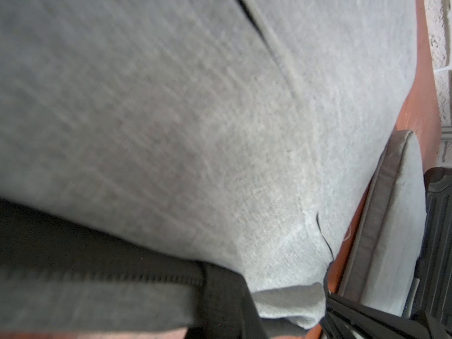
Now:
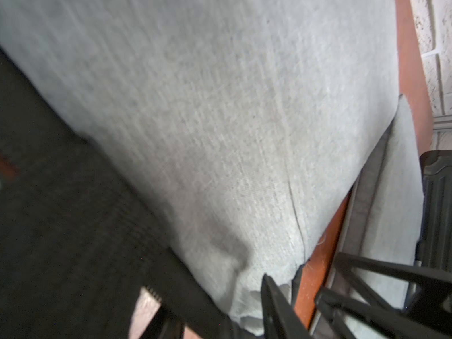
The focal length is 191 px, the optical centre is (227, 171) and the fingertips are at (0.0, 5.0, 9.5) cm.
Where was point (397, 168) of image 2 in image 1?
[403, 205]
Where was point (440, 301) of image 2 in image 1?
out of view
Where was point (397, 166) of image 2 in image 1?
[403, 204]
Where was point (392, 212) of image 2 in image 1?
[396, 246]
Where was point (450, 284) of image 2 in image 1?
out of view
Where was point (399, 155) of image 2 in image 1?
[405, 193]
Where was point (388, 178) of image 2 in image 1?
[394, 216]
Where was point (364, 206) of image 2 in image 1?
[370, 242]
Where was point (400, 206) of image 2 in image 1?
[403, 237]
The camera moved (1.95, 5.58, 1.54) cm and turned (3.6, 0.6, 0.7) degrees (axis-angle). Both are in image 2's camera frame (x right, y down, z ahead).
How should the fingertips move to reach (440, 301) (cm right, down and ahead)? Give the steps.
Same point in image 1: out of view, so can't triangulate
Estimated depth ≈ 11.9 cm
Right of the camera ≈ 13.4 cm
Down from the camera ≈ 7.6 cm
From the fingertips = (right, down, depth) - fingertips = (13.4, 7.6, 11.9) - (0.0, 5.0, 9.5) = (13.4, 2.6, 2.4) cm
Between the fingers? no
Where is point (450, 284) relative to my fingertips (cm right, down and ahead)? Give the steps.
Same point in image 1: out of view, so can't triangulate
Estimated depth ≈ 11.6 cm
Right of the camera ≈ 13.6 cm
Down from the camera ≈ 6.4 cm
From the fingertips = (right, down, depth) - fingertips = (13.6, 6.4, 11.6) - (0.0, 5.0, 9.5) = (13.6, 1.4, 2.1) cm
Between the fingers? no
